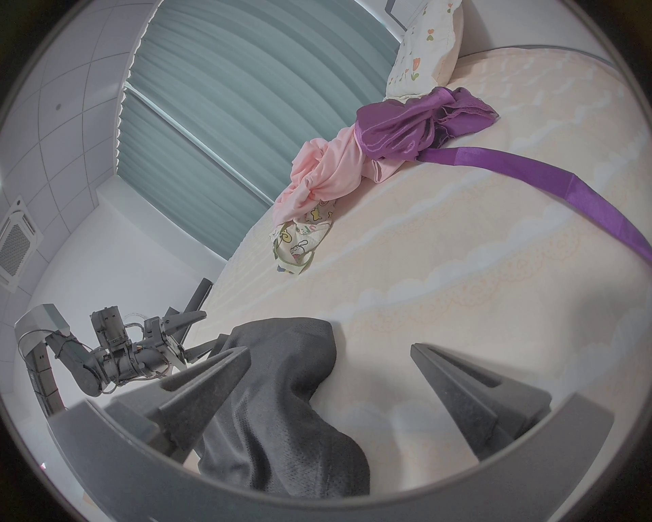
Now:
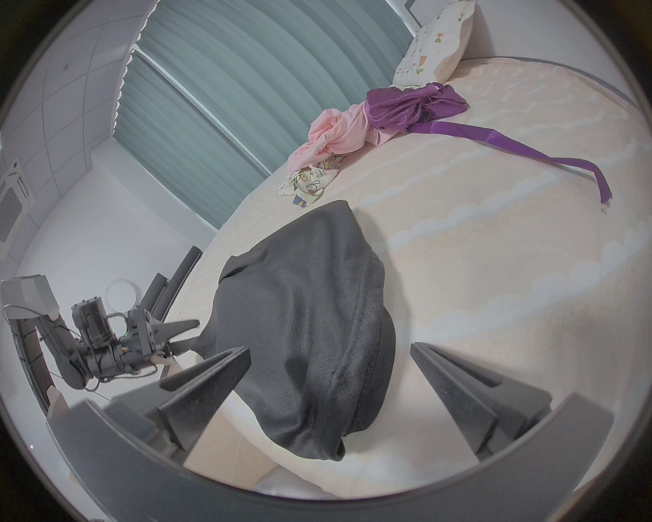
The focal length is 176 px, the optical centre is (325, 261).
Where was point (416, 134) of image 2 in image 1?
[431, 165]
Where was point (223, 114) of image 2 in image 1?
[218, 146]
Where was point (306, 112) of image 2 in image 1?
[300, 135]
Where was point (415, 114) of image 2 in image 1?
[426, 136]
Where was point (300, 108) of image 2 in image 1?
[294, 132]
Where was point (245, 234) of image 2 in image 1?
[240, 287]
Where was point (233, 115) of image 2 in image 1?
[229, 147]
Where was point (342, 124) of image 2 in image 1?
[328, 161]
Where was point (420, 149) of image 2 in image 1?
[444, 197]
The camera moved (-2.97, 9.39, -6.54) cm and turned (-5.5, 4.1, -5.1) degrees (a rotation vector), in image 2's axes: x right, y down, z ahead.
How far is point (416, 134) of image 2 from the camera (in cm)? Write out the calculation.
Match in image 1: (431, 165)
Lens distortion: too large to triangulate
Depth ~ 23.0 cm
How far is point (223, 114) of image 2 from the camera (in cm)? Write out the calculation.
Match in image 1: (218, 146)
Lens distortion: too large to triangulate
Depth ~ 123.7 cm
